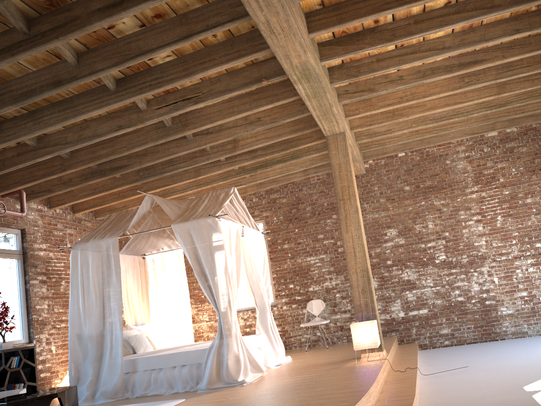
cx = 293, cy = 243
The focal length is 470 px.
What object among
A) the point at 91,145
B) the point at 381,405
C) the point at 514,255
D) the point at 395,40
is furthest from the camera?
the point at 514,255

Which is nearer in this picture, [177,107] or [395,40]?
[395,40]

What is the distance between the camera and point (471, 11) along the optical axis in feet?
15.5

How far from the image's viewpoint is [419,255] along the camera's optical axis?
28.4 feet

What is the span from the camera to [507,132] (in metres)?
8.45

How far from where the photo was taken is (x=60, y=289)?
7906mm

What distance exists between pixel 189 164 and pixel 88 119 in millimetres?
1849

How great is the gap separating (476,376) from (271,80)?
4.19m

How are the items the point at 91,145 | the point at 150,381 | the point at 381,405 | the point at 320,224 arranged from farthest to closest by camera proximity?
the point at 320,224 > the point at 91,145 > the point at 150,381 > the point at 381,405

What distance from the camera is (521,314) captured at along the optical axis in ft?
26.6

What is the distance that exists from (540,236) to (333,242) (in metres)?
3.68

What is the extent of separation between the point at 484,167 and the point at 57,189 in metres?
7.28

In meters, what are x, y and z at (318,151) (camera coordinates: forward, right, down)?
(8.05, 0.43, -1.59)

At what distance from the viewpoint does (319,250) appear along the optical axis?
30.0 feet

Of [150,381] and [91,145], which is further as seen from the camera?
[91,145]

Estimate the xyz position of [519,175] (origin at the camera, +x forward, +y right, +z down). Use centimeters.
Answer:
(834, 403, -122)

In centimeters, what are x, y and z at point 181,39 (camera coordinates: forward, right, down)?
(420, -102, -183)

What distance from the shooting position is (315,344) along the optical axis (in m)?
9.00

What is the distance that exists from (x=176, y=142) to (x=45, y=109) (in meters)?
1.88

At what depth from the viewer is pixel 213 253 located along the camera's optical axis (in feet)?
19.4

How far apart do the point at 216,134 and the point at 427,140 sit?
165 inches

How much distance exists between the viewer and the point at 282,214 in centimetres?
942
